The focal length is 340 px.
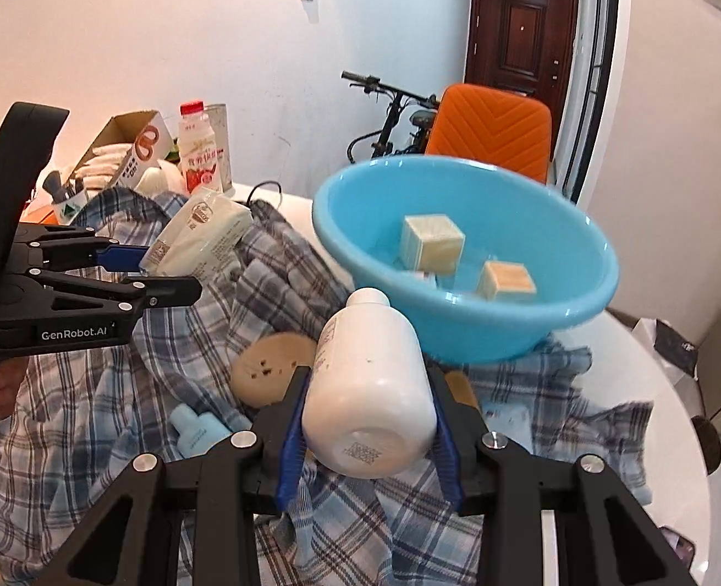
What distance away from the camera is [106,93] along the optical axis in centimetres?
60.4

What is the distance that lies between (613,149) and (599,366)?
1.177m

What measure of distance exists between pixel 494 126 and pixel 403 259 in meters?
0.735

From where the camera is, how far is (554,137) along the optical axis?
3083 millimetres

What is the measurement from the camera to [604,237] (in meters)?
0.279

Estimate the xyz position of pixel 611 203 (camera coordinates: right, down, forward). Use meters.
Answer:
(1.046, -0.368, 1.087)

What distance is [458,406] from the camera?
0.092 m

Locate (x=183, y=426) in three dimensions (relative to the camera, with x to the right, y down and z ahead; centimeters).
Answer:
(-14.0, 10.6, 22.7)

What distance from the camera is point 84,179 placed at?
0.416 metres

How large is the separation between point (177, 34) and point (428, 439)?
1150 mm

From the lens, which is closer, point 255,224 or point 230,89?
point 255,224

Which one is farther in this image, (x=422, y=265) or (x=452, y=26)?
(x=452, y=26)

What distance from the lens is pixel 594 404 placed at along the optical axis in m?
0.255

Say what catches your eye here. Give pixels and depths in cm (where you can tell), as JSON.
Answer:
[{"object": "white round table", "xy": [658, 389]}, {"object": "orange chair", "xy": [490, 131], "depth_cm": 88.1}, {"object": "white bottle", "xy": [369, 389], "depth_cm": 8.6}, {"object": "bicycle", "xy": [394, 114], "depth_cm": 123.3}, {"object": "milk bottle", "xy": [198, 147], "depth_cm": 46.1}]

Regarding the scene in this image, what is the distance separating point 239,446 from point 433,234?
336 millimetres

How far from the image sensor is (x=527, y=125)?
2.722 feet

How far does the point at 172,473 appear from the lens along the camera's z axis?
6.5 cm

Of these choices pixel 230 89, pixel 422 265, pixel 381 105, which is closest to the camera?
pixel 422 265
